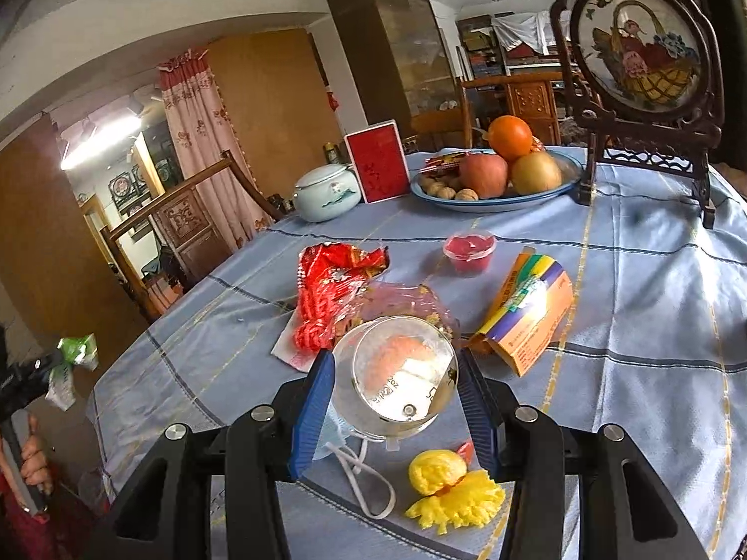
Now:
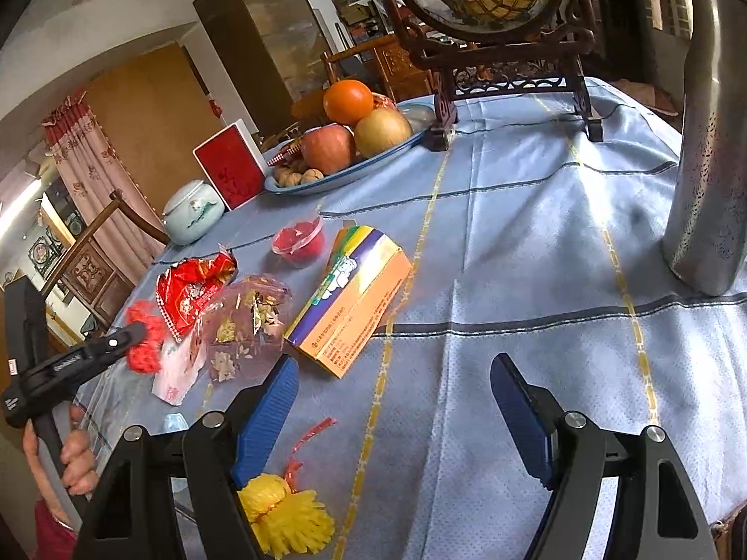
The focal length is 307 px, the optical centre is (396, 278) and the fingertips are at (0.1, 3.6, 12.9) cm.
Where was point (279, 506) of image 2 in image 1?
[462, 481]
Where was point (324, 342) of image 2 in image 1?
[518, 344]
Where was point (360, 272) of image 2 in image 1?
[546, 293]
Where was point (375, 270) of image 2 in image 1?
[555, 295]
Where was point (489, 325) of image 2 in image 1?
[633, 358]
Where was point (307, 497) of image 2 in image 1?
[483, 475]
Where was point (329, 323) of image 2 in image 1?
[522, 329]
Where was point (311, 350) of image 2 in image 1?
[508, 348]
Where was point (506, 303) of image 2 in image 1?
[645, 344]
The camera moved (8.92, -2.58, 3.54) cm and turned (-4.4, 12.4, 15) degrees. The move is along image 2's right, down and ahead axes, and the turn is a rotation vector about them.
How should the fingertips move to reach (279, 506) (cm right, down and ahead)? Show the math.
In image 1: (462, 481)
Lens distortion: too large to triangulate
Depth ≈ 11.2 cm
Right of the camera ≈ -5.8 cm
Down from the camera ≈ 11.2 cm
From the fingertips = (right, down, depth) - fingertips = (-5.8, 11.2, 11.2) - (0.1, 3.6, 12.9) = (-5.9, 7.6, -1.7) cm
Between the fingers? no
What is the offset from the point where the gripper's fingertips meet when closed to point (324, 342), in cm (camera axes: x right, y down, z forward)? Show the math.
In image 1: (518, 344)
Lens distortion: too large to triangulate
Depth ≈ 17.7 cm
Right of the camera ≈ -4.3 cm
Down from the camera ≈ 3.8 cm
From the fingertips = (right, down, depth) - fingertips = (-4.3, 3.8, 17.7) - (0.1, 3.6, 12.9) = (-4.4, 0.2, 4.8) cm
Between the fingers? no
